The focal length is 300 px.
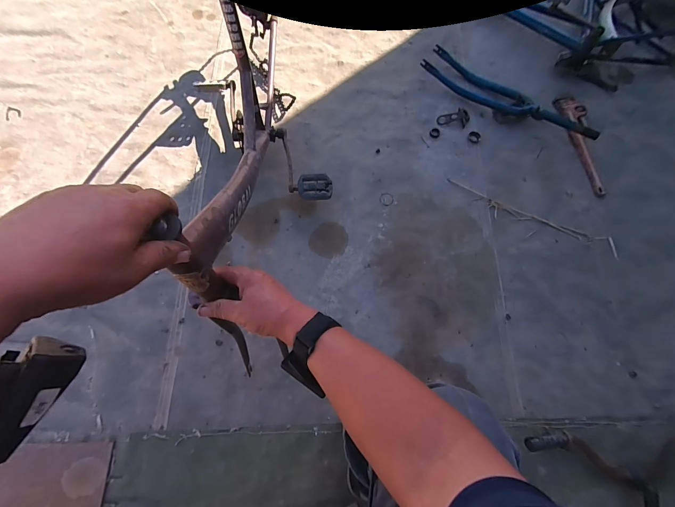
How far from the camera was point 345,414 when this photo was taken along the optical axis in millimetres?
299

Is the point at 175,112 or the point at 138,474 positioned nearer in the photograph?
the point at 138,474

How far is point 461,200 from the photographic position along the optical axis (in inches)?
35.88

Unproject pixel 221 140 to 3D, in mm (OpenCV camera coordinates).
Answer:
(-347, -339, 903)

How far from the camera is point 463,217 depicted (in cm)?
88.7

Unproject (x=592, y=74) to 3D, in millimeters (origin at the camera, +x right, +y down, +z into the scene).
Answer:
(930, -650, 1095)

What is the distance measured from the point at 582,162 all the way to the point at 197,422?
1311 millimetres

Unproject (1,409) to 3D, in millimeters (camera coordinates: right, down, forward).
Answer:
(-199, 92, 178)

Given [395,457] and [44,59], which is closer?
[395,457]

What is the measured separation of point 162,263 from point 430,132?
3.093 ft

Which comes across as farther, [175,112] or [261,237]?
[175,112]

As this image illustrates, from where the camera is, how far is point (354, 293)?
80.4 cm

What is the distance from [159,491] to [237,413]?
0.211 meters

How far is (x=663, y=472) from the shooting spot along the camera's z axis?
2.239 ft

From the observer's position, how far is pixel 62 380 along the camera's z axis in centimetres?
19.8

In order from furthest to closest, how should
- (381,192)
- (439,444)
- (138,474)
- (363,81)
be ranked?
(363,81) > (381,192) > (138,474) > (439,444)

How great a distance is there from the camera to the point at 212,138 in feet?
2.950

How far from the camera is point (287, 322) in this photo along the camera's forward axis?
356 mm

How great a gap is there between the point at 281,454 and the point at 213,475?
0.148 meters

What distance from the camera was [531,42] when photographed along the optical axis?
1.092 m

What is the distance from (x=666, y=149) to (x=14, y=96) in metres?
2.112

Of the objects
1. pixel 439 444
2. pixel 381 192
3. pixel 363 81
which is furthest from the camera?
pixel 363 81

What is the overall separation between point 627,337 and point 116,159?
1.502 m
